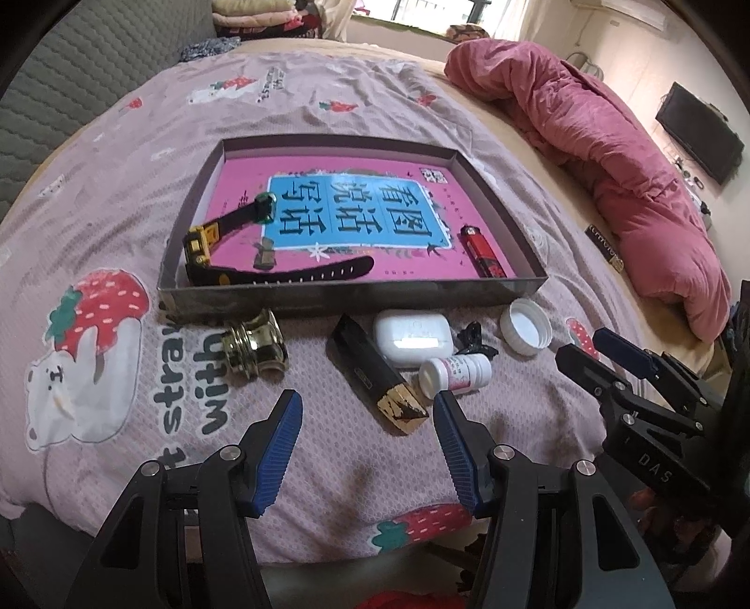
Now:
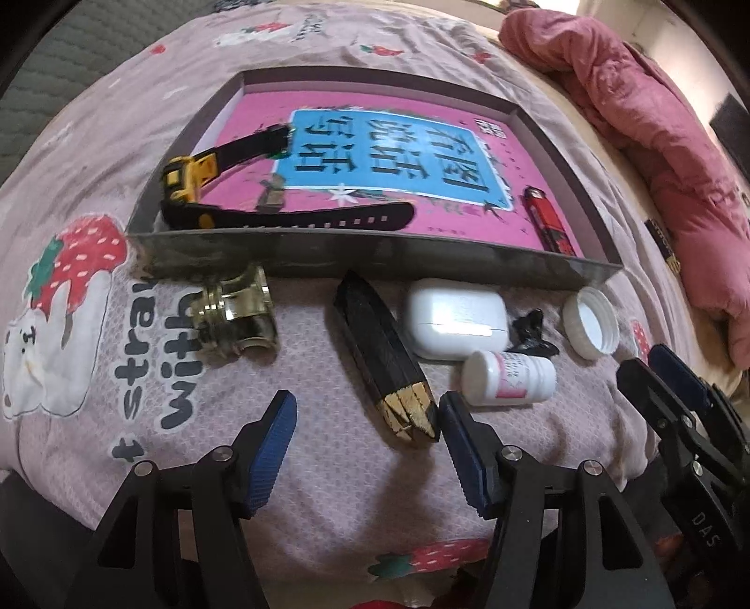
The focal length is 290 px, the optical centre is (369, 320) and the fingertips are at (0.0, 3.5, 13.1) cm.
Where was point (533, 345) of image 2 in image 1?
[474, 349]
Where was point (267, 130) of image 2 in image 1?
[255, 202]
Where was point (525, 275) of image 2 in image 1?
[465, 297]
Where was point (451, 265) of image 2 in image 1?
[405, 297]
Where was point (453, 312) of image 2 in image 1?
[408, 332]
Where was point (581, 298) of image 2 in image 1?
[513, 308]
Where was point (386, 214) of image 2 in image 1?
[352, 266]
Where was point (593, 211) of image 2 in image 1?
[521, 237]
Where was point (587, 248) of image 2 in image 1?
[518, 268]
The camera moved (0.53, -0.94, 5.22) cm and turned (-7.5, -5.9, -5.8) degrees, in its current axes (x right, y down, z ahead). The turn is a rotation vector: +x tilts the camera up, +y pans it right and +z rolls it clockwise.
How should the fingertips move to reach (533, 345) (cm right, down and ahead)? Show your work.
Match in image 1: (474, 349)
Lens distortion: too large to triangulate
Depth ≈ 14.0 cm
Right of the camera ≈ 8.9 cm
Down from the camera ≈ 1.3 cm
Offset = (right, down, depth) - fingertips = (8.9, 1.3, 14.0) - (0.0, 3.5, 13.1) = (8.9, -2.2, 0.9) cm
Is that point where the fingertips would close? no
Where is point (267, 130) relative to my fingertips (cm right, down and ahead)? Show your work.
Match in image 1: (255, 202)
Lens distortion: too large to triangulate
Depth ≈ 14.5 cm
Right of the camera ≈ -6.4 cm
Down from the camera ≈ -11.9 cm
Offset = (right, down, depth) - fingertips = (-6.4, -11.9, 14.5) - (0.0, 3.5, 13.1) = (-6.4, -15.4, 1.4) cm
Is that point where the fingertips would close? no
